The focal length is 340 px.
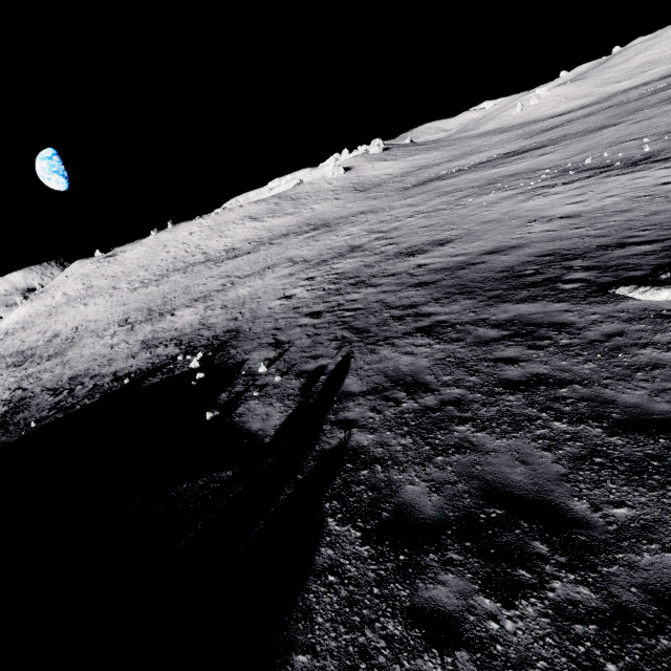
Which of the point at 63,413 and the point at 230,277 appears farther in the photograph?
the point at 230,277

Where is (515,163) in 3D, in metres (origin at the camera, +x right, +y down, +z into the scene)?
(19.38, -18.59, 36.16)

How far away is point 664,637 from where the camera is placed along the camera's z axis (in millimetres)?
3043

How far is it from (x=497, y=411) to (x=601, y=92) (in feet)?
364

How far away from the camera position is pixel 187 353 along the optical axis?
1695cm

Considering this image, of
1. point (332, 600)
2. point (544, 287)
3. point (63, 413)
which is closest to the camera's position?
point (332, 600)

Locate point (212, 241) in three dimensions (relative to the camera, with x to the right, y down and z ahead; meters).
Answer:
(-20.13, -15.33, 54.81)

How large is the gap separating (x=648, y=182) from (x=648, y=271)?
468 inches

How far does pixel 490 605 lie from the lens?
11.9ft

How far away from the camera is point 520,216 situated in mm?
19453

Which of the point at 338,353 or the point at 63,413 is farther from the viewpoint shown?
the point at 63,413

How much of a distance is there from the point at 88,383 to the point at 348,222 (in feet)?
91.3

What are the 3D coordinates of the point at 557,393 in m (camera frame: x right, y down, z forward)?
(4.24, 1.11, 6.41)

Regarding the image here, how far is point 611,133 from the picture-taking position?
32.6 meters

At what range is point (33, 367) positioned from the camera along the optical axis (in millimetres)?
30594

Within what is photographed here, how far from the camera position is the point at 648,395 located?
5.71 m

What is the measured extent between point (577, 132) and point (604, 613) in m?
53.0

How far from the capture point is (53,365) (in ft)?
92.7

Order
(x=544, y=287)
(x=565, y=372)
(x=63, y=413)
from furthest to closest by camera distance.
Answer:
(x=63, y=413) → (x=544, y=287) → (x=565, y=372)

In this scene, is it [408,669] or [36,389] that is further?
[36,389]

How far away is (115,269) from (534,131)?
75103 millimetres

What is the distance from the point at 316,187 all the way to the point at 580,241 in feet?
203

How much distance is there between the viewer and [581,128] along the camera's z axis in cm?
4212
